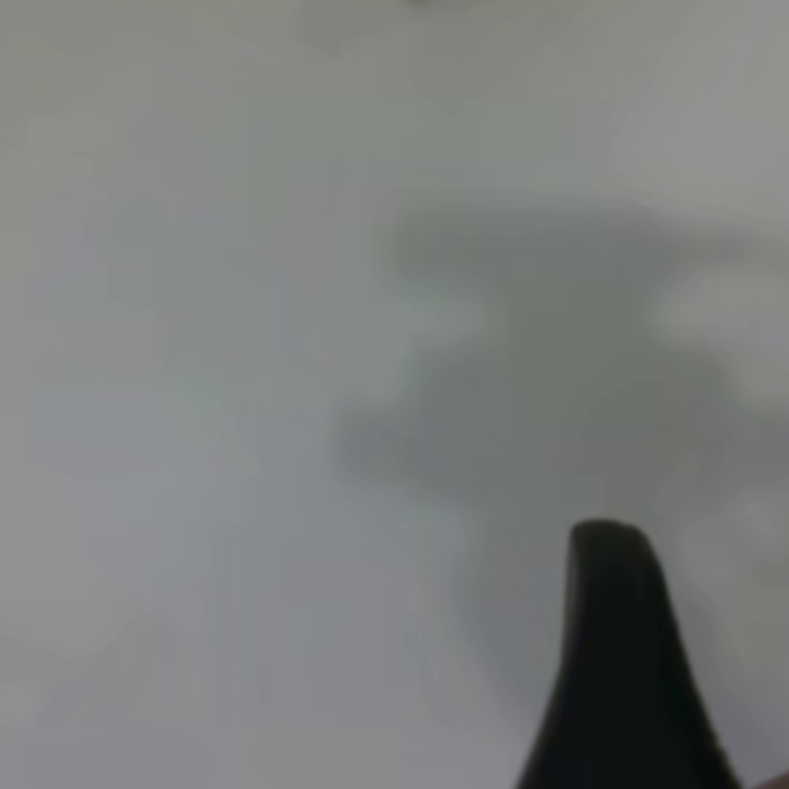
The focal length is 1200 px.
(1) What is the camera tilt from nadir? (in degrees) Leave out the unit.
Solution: 11
